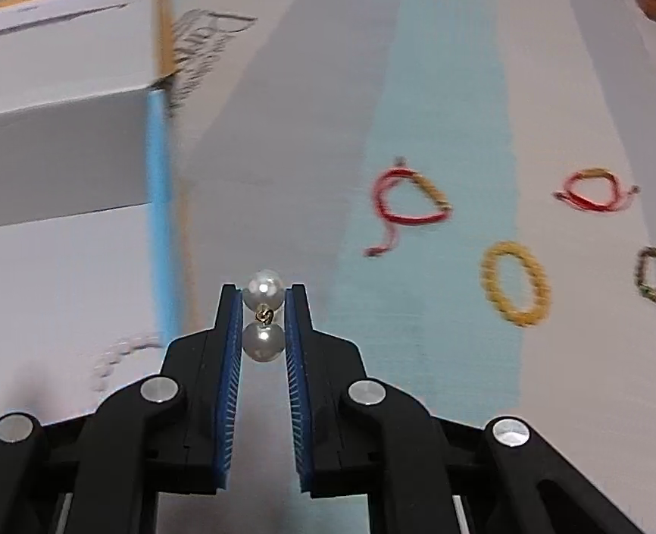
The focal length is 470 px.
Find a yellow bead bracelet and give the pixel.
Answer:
(517, 284)

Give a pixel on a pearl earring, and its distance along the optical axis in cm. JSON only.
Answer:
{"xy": [263, 318], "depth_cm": 12.4}

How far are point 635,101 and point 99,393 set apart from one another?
0.685 metres

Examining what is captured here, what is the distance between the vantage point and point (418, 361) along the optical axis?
0.322 metres

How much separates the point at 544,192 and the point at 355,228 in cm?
19.1

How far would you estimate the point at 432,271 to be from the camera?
35.6 cm

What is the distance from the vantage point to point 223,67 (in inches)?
18.76

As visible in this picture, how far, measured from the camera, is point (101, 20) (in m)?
0.424

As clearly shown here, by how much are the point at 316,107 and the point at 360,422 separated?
1.358 feet

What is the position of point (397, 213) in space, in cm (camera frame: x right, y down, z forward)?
(5.8, -4.3, 38.2)

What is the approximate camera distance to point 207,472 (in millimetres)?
66

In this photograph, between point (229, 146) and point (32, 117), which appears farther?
point (229, 146)

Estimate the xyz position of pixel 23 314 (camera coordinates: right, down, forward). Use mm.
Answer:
(-233, 46, 309)

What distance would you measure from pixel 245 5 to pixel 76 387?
20.62 inches

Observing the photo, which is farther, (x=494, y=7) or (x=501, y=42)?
(x=494, y=7)

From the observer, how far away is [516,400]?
308mm

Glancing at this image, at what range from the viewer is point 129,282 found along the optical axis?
1.089ft

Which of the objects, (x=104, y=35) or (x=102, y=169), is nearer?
(x=102, y=169)

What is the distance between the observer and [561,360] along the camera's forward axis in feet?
1.057
